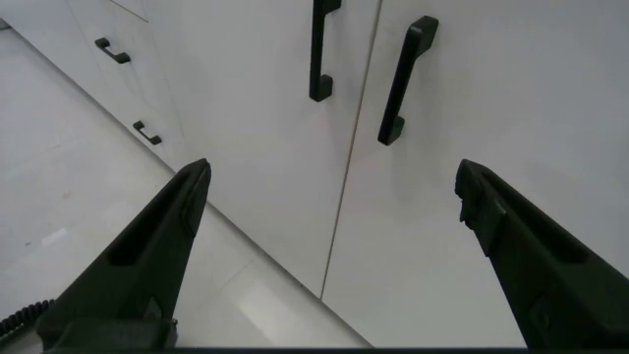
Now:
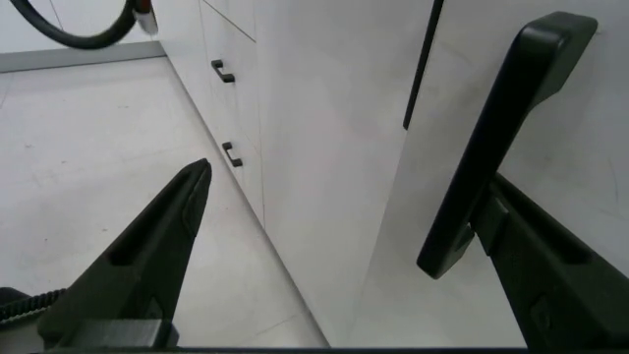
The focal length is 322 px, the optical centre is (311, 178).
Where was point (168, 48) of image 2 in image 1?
[11, 19]
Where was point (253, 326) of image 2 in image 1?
[219, 279]
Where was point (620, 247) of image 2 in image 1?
[443, 154]
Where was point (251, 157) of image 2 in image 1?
[170, 132]
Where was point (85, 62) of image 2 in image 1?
out of view
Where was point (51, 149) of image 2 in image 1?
out of view
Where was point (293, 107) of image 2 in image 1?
[207, 83]
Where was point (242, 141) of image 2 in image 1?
[154, 117]
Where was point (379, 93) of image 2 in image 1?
[287, 71]
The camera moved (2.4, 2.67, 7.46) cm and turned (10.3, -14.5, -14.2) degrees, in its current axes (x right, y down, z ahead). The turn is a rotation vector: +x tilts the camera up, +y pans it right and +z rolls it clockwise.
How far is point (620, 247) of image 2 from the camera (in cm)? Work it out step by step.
Same point in image 1: (443, 154)
Lens distortion: small
Corrected for the turn = (443, 154) rotated by (-10.3, 14.5, 14.2) degrees = (548, 263)
Parallax in x = 548 - 620 = -72 px
Pixels from centre = 548 - 311 = 237 px
Depth = (focal length · move right - pixels from centre · move ahead) / parallax = (322 · 2.4 - 237 · 7.46) / (-72) = (772.8 - 1768.02) / (-72) = -995.22 / (-72) = 13.8 cm
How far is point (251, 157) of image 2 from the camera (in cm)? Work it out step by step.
Same point in image 1: (170, 132)
Lens distortion: small
Corrected for the turn = (170, 132) rotated by (-10.3, 14.5, 14.2) degrees = (267, 170)
Parallax in x = 267 - 251 = 16 px
Pixels from centre = 267 - 311 = -44 px
Depth = (focal length · move right - pixels from centre · move ahead) / parallax = (322 · 2.4 - (-44) · 7.46) / 16 = (772.8 - (-328.24)) / 16 = 1101.04 / 16 = 68.8 cm
